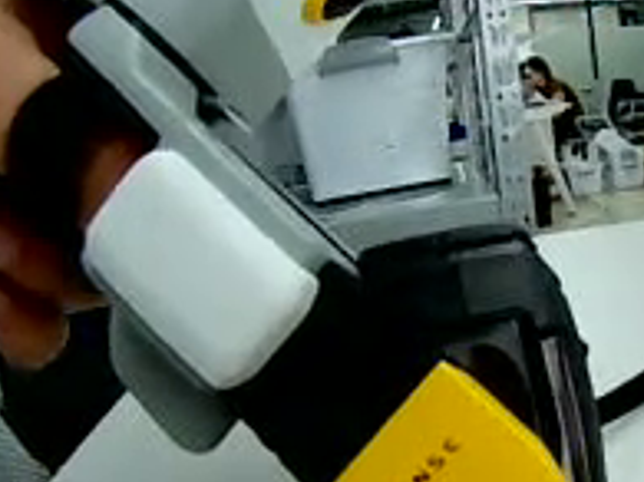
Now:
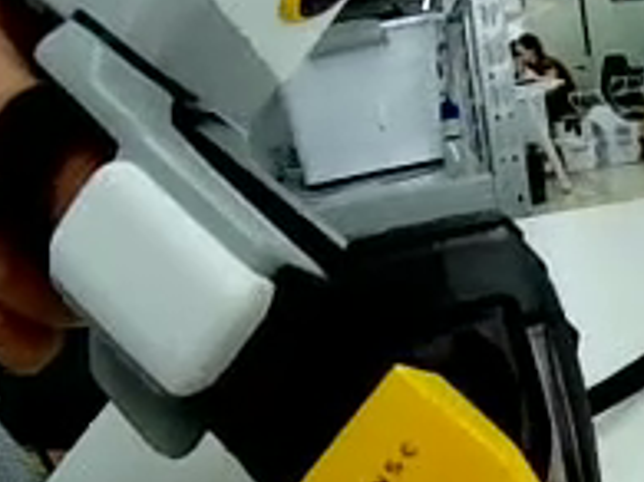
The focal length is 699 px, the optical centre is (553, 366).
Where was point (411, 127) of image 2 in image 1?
[418, 146]
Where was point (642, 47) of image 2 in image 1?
out of view
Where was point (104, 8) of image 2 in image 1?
out of view
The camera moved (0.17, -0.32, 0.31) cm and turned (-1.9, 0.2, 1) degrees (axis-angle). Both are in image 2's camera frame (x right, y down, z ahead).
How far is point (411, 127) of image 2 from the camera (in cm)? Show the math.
Match in image 1: (418, 146)
Lens distortion: too large to triangulate
Depth ~ 110.8 cm
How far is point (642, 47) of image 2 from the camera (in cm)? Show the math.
Match in image 1: out of view, so can't triangulate
Depth ~ 550.2 cm
